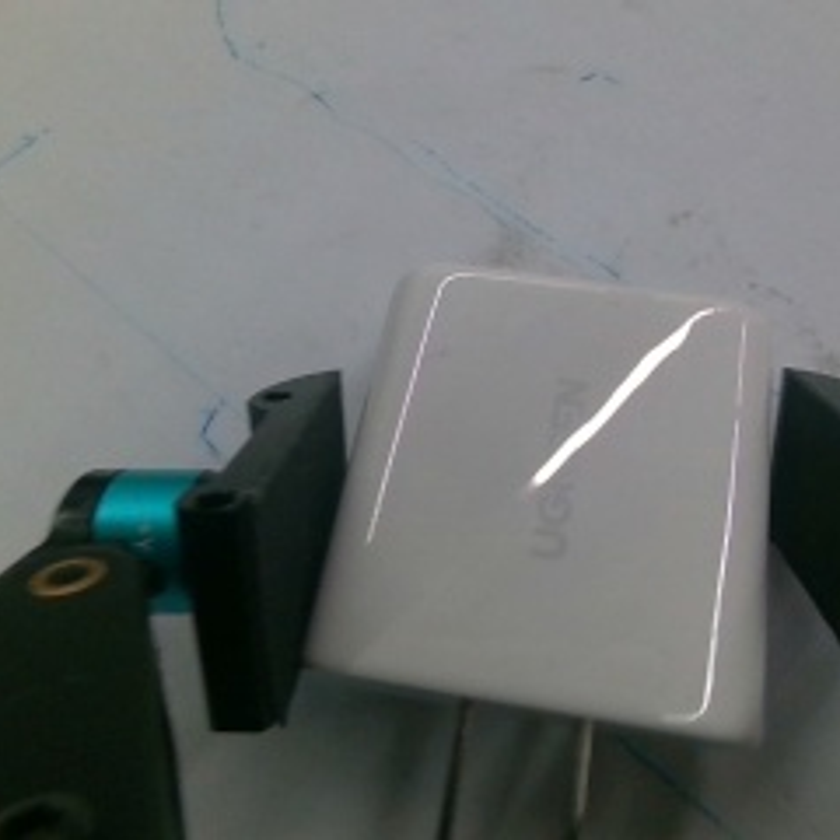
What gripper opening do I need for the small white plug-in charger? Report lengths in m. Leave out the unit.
0.044
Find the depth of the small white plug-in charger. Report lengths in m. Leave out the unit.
0.077
